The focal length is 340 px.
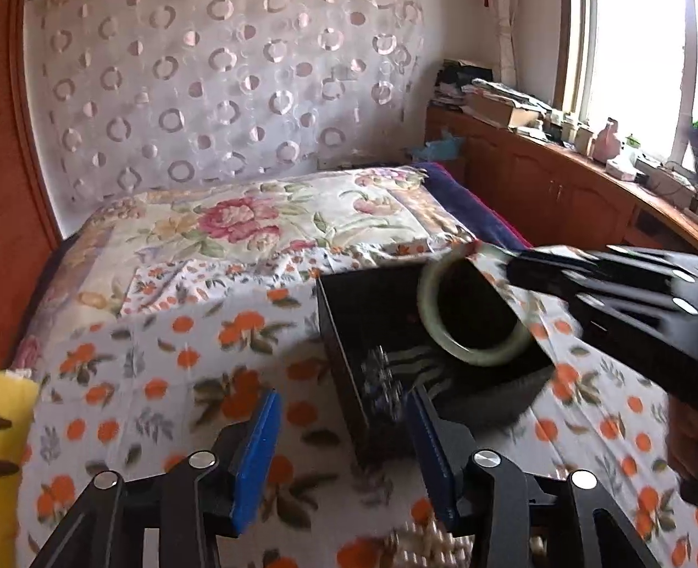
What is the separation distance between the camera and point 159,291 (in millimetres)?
726

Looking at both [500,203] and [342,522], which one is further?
[500,203]

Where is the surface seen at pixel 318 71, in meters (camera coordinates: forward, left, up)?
(1.705, 0.173, 1.252)

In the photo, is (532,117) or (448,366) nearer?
(448,366)

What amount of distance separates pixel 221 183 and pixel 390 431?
80.62 inches

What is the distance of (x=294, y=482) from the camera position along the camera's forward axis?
0.18 meters

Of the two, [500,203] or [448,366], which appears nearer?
[448,366]

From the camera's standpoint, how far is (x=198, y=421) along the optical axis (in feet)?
0.67

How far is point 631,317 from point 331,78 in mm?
2077

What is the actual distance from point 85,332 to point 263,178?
74.40 inches

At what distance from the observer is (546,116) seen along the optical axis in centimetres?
148.0

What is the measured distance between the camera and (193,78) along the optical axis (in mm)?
1481

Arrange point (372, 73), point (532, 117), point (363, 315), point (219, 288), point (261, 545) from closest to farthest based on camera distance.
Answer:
1. point (261, 545)
2. point (363, 315)
3. point (219, 288)
4. point (532, 117)
5. point (372, 73)

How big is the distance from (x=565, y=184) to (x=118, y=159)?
2.34 m

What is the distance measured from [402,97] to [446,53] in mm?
476

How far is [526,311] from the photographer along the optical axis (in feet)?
1.01

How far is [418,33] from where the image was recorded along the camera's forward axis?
1.69 meters

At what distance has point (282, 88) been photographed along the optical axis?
67.26 inches

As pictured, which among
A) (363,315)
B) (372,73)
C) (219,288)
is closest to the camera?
(363,315)

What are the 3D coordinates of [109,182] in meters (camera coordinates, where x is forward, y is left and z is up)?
(1.592, 1.428, 0.641)

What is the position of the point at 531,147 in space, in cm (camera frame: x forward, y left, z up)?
(136.5, -87.1, 67.0)

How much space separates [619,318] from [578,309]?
0.87 inches

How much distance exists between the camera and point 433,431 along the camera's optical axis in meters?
0.09
